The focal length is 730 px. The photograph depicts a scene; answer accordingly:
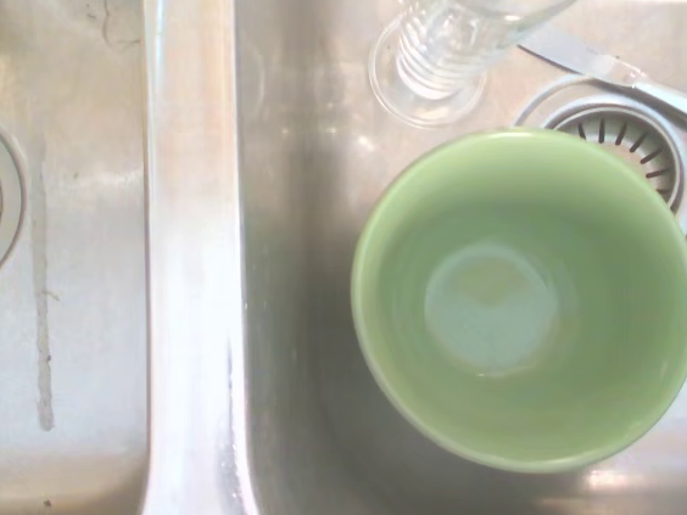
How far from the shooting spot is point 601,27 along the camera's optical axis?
1.411 feet

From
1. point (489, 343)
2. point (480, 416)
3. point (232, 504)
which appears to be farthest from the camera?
point (489, 343)

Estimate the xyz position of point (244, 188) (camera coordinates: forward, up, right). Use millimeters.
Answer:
(232, 22, -31)

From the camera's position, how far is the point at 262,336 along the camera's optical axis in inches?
9.77

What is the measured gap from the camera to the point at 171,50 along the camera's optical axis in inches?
9.11

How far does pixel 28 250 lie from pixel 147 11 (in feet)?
0.782

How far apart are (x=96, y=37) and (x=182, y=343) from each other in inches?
10.94

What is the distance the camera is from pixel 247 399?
0.730 feet

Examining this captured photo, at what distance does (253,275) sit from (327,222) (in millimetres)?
185

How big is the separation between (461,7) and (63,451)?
1.045ft

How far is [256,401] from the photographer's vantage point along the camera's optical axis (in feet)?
0.760

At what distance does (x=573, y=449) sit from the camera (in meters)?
0.332

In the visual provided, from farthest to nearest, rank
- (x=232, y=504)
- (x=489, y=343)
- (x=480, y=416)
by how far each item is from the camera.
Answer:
(x=489, y=343), (x=480, y=416), (x=232, y=504)

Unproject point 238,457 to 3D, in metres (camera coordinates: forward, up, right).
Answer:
(0.220, -0.060, -0.032)

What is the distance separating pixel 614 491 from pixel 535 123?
0.702 ft

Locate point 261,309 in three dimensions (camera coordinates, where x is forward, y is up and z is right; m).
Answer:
(0.248, -0.018, -0.028)

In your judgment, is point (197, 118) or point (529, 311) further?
point (529, 311)

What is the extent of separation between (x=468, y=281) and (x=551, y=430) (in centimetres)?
9.8

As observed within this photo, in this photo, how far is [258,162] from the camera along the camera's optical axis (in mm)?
261

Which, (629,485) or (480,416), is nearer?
(480,416)

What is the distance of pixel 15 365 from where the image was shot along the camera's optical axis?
42.1 centimetres

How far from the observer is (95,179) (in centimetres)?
42.8
